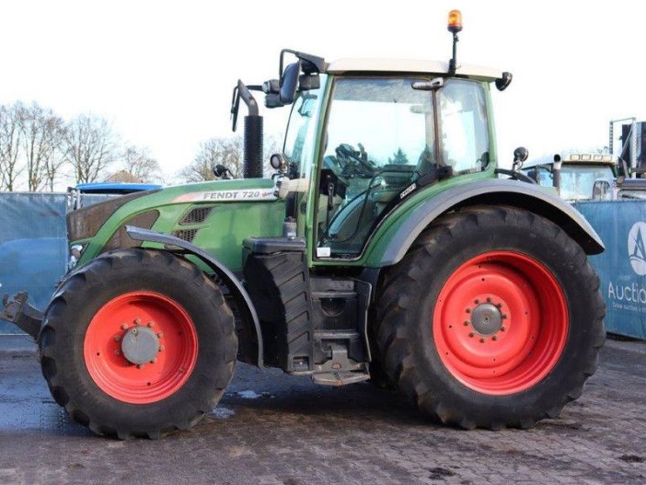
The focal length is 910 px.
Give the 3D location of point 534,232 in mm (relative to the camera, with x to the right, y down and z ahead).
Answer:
(1531, -74, 6615)

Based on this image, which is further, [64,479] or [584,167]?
[584,167]

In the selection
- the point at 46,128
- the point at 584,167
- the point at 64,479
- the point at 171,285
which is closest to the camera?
the point at 64,479

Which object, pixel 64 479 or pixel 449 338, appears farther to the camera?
pixel 449 338

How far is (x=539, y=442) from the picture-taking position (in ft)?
20.1

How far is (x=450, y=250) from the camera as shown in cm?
646

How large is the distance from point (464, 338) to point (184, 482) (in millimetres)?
2515

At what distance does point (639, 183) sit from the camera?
15799 mm

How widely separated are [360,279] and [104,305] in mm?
1853

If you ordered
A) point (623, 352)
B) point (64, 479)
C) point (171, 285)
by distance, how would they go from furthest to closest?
point (623, 352) > point (171, 285) > point (64, 479)

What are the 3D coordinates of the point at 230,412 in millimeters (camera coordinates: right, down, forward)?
(-714, 1314, 7038)

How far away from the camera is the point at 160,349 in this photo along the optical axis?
20.5 feet

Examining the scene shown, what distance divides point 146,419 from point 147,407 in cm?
8

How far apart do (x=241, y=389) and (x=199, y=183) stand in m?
2.11

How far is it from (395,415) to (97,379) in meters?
2.29

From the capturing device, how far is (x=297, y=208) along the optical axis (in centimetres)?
673

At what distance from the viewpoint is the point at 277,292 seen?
20.7 ft

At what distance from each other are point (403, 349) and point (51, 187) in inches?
1730

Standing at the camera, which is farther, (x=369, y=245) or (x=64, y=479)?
(x=369, y=245)

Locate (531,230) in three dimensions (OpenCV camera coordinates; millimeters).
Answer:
(1509, -87, 6607)

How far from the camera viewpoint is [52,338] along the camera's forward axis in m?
5.95

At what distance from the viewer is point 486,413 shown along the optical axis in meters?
6.44

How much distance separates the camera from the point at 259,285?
21.2ft
